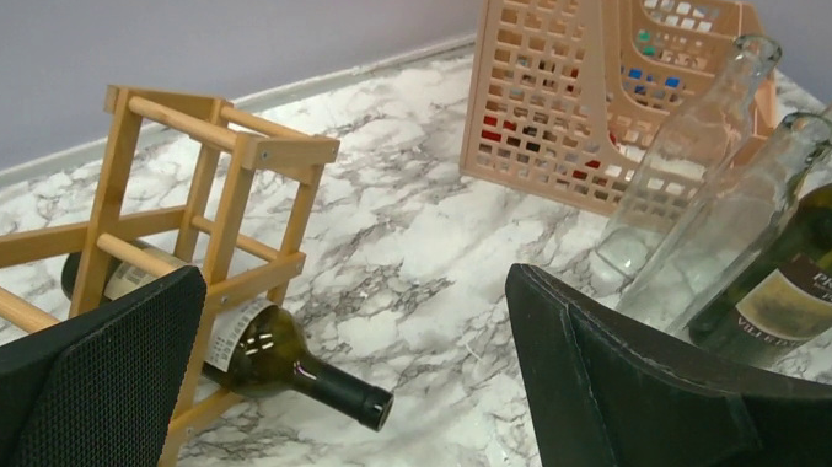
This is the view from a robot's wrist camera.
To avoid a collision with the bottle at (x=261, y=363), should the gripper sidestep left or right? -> right
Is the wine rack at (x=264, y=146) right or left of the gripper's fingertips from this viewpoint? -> left
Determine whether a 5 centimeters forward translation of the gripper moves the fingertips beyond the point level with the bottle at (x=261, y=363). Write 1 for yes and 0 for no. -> 0
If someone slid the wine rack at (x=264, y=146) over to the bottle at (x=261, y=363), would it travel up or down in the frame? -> down
